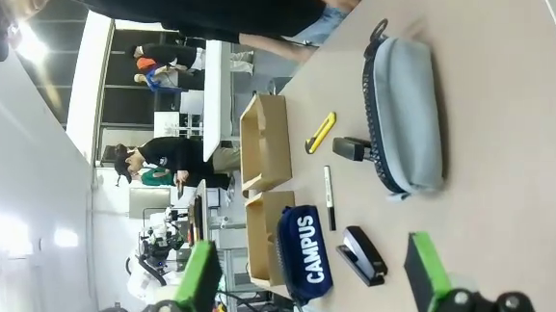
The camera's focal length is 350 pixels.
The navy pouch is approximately 10.0 centimeters in width.
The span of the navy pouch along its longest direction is 20.8 centimeters.
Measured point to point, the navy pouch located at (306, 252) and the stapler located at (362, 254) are 19.9 centimeters apart.
